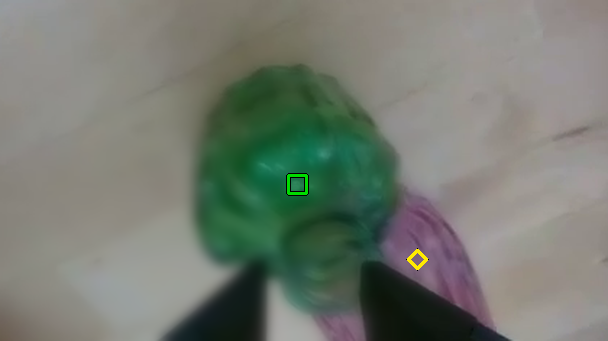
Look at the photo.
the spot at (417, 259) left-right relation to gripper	right
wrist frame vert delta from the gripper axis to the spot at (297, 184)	up 1.6 centimetres
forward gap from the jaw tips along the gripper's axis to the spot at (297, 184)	2.3 centimetres
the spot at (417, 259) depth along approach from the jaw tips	5.8 centimetres
